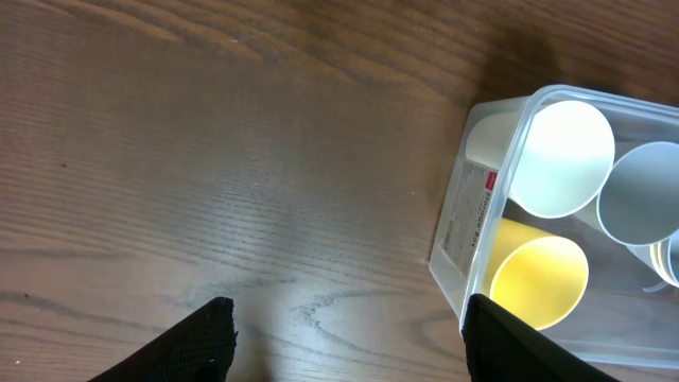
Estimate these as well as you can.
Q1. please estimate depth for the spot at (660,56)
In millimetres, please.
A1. 308

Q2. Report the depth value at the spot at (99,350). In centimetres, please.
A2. 31.1

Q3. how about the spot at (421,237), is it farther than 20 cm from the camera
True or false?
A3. true

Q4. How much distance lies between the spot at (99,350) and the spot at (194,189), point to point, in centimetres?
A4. 17.9

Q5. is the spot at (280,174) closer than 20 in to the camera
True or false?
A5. true

